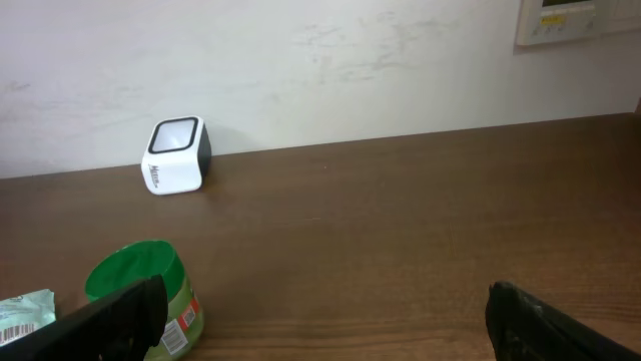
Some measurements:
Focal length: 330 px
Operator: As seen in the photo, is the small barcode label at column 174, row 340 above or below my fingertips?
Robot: below
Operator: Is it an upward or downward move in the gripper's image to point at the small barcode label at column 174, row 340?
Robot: down
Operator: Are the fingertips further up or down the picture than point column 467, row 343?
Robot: up
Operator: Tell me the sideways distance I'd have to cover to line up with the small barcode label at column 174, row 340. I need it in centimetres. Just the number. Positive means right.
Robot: -11.3
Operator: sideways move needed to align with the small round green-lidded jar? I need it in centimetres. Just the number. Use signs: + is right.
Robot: -13.6
